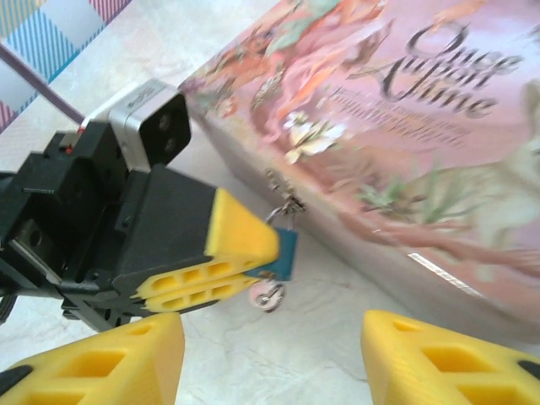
To line the gripper up with the pink illustrated rectangular tin at (405, 126), it needs to move 6.2 cm right.
The remaining forward travel before the fingers are even with the pink illustrated rectangular tin at (405, 126) is 8.4 cm.
On the wrist cam picture, the pink illustrated rectangular tin at (405, 126) is away from where the fingers aim, vertically, by 3.7 cm up.
The approach-axis offset between the TCP and the very small silvery key at (270, 294) is 10.3 cm.
